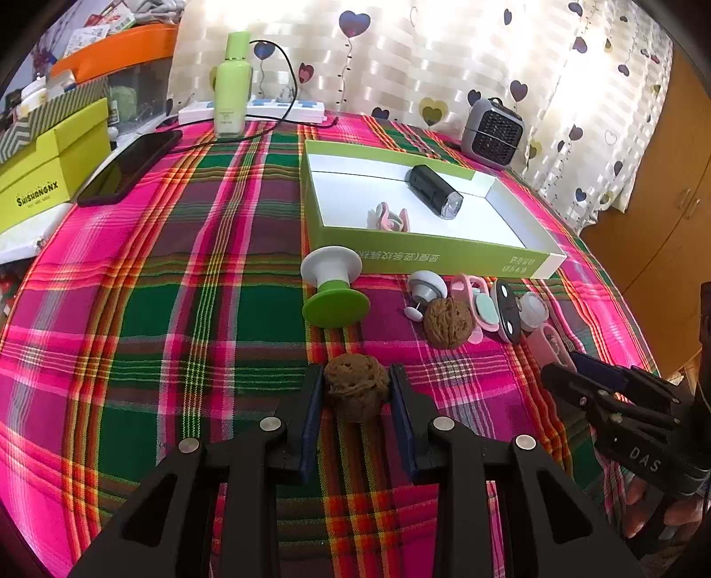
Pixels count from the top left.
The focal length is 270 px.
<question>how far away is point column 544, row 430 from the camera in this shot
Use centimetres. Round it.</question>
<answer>13 cm</answer>
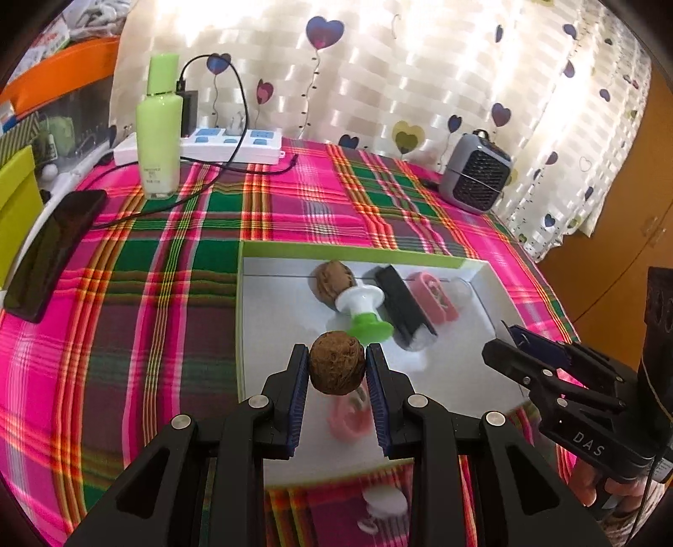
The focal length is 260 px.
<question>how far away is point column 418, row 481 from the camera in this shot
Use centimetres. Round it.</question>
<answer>5 cm</answer>
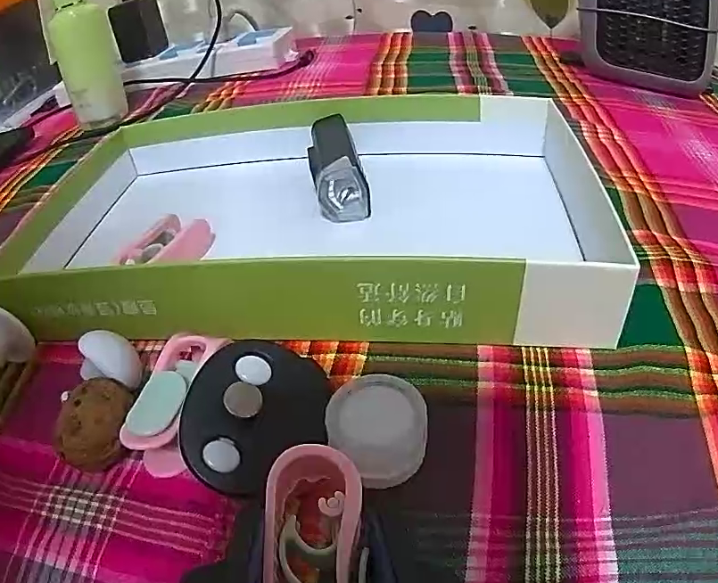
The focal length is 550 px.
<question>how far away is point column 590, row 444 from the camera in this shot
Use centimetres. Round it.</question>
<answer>15 cm</answer>
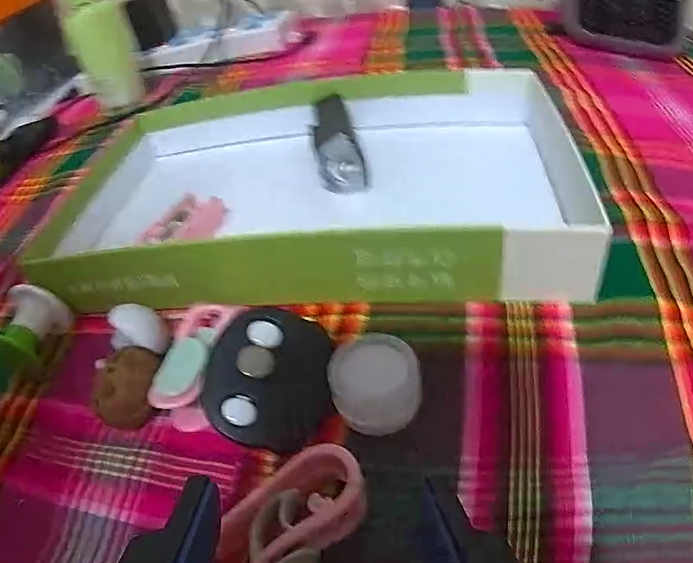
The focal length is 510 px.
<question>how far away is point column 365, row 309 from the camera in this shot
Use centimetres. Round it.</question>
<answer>19 cm</answer>
